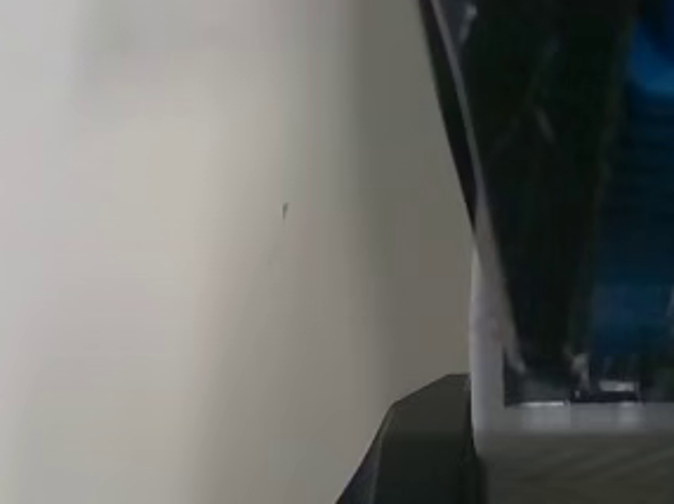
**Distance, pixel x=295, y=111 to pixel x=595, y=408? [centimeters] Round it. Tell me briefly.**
About 8 centimeters apart.

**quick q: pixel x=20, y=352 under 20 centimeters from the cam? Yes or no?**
yes

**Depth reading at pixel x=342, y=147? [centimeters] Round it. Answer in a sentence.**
Its depth is about 13 centimeters.

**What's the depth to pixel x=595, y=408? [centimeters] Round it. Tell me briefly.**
7 centimeters from the camera.

